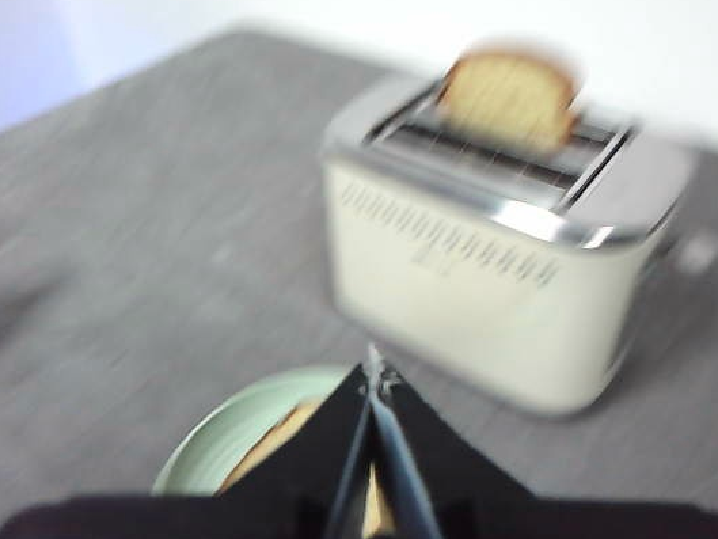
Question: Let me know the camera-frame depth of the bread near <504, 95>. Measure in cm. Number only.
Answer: 44.9

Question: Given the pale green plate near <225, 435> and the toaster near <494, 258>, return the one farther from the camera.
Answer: pale green plate

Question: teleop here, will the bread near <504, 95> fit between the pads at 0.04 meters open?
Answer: no

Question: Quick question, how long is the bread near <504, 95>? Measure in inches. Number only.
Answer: 3.8

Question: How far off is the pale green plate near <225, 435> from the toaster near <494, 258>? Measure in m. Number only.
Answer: 0.240

